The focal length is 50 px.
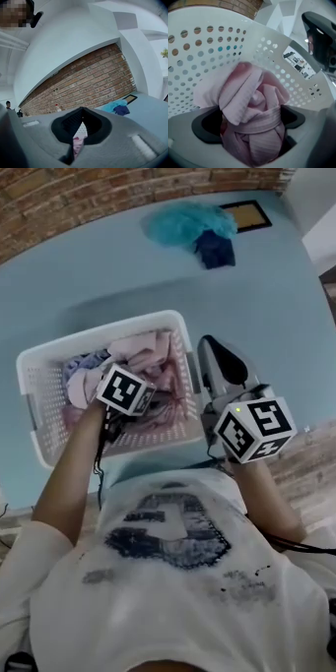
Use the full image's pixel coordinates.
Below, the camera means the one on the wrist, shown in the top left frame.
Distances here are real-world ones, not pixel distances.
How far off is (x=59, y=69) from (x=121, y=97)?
0.893 meters

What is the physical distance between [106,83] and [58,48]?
2.523 ft

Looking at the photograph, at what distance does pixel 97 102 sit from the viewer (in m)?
0.606

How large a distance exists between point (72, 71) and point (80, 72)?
11.3cm

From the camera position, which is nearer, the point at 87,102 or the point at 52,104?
the point at 87,102

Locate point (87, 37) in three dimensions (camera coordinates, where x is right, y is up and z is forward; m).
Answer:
(0.041, 0.531, 0.434)

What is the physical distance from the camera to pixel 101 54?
54.8 cm

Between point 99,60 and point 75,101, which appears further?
point 75,101

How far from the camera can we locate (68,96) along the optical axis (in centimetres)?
68.5

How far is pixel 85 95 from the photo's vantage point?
2.069 ft

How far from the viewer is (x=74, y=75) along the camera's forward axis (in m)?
0.643

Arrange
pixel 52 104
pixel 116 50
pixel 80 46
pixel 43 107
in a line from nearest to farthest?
pixel 80 46
pixel 116 50
pixel 52 104
pixel 43 107

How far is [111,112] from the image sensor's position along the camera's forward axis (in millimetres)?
380

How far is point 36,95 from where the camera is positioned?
86.6cm

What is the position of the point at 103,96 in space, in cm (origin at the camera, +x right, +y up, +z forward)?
(24.6, -15.6, 58.3)

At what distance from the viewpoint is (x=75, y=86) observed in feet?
2.131

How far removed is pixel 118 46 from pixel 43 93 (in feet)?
4.809

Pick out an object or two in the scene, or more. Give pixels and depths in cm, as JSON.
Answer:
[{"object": "brick wall", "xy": [84, 85], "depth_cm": 62.5}]
